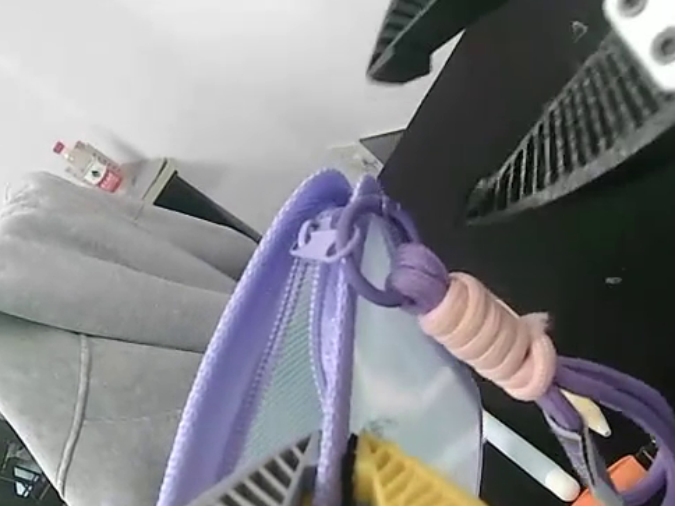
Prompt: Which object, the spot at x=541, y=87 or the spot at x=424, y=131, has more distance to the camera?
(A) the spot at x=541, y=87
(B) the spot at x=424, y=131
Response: B

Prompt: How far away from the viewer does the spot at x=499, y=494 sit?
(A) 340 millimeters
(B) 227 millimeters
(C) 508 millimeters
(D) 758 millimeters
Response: A

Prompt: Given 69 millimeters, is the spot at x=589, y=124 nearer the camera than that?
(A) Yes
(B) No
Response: B

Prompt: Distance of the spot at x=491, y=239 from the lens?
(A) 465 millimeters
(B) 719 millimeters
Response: A

